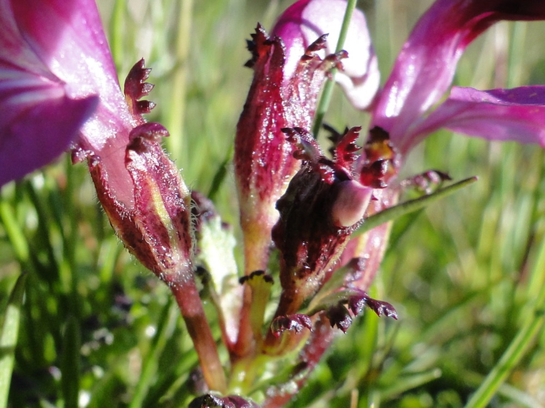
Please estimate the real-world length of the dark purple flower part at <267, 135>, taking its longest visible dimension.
0.012 m
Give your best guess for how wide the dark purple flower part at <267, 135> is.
0.004 m
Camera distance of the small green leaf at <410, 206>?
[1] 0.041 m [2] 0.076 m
1
